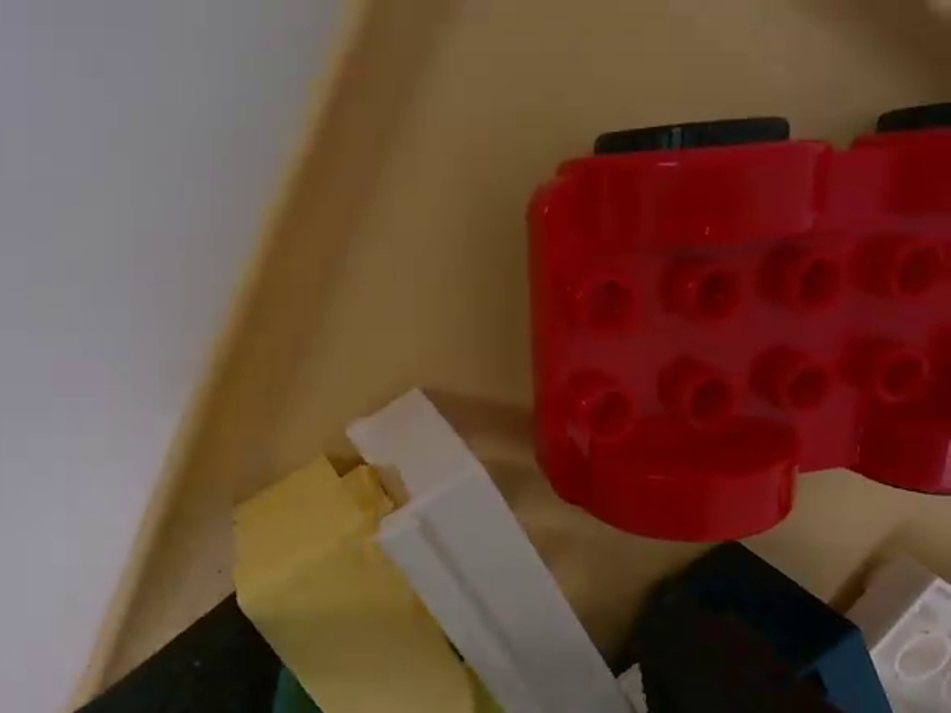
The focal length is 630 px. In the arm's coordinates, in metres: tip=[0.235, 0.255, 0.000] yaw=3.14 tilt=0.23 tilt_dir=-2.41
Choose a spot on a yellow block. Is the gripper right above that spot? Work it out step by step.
Yellow block: pixel (322, 593)
Where the gripper would land: (455, 618)
Error right in the picture ≈ -0.019 m
Error up in the picture ≈ 0.009 m
Picture right, in the arm's axes = (cos(yaw), sin(yaw)) = (cos(3.14), sin(3.14)) = (-1.000, 0.002)
Picture up, in the arm's axes = (-sin(yaw), cos(yaw)) = (-0.002, -1.000)
Move = error right * picture right + error up * picture up = -0.019 * (-1.000, 0.002) + 0.009 * (-0.002, -1.000) = (0.019, -0.009) m
Goal = tip + move = (0.235, 0.255) + (0.019, -0.009) = (0.254, 0.246) m
Distance to move = sqrt(0.019^2 + (-0.009)^2) = 0.021 m
Lined up (within 0.02 m)? 0.021 >= 0.02, so no
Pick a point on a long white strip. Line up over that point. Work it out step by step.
Long white strip: pixel (458, 541)
Where the gripper would land: (455, 618)
Error right in the picture ≈ -0.001 m
Error up in the picture ≈ 0.019 m
Picture right, in the arm's axes = (cos(yaw), sin(yaw)) = (cos(3.14), sin(3.14)) = (-1.000, 0.002)
Picture up, in the arm's axes = (-sin(yaw), cos(yaw)) = (-0.002, -1.000)
Move = error right * picture right + error up * picture up = -0.001 * (-1.000, 0.002) + 0.019 * (-0.002, -1.000) = (0.001, -0.019) m
Goal = tip + move = (0.235, 0.255) + (0.001, -0.019) = (0.236, 0.236) m
Distance to move = sqrt(0.001^2 + (-0.019)^2) = 0.019 m
Lined up before the move (within 0.02 m)? 0.019 < 0.02, so yes
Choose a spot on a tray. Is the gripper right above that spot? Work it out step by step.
Tray: pixel (386, 288)
Where the gripper would land: (455, 618)
Error right in the picture ≈ -0.006 m
Error up in the picture ≈ 0.046 m
Picture right, in the arm's axes = (cos(yaw), sin(yaw)) = (cos(3.14), sin(3.14)) = (-1.000, 0.002)
Picture up, in the arm's axes = (-sin(yaw), cos(yaw)) = (-0.002, -1.000)
Move = error right * picture right + error up * picture up = -0.006 * (-1.000, 0.002) + 0.046 * (-0.002, -1.000) = (0.006, -0.046) m
Goal = tip + move = (0.235, 0.255) + (0.006, -0.046) = (0.241, 0.209) m
Distance to move = sqrt(0.006^2 + (-0.046)^2) = 0.046 m
Lined up (within 0.02 m)? 0.046 >= 0.02, so no
